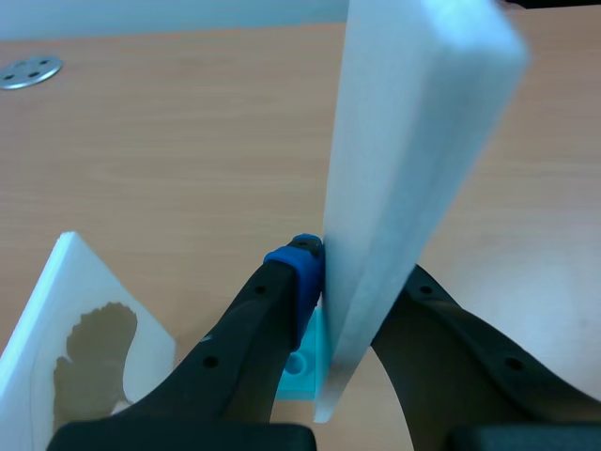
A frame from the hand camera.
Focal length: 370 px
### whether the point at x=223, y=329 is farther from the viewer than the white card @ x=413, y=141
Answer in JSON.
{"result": true}

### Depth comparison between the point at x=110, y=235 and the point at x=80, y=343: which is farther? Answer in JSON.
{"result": "point at x=110, y=235"}

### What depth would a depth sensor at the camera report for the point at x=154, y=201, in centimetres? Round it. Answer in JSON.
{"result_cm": 28}

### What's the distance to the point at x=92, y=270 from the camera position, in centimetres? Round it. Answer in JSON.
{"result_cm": 14}

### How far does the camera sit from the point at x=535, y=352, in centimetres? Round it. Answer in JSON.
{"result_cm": 18}

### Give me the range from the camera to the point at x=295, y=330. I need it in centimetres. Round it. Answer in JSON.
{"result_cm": 11}

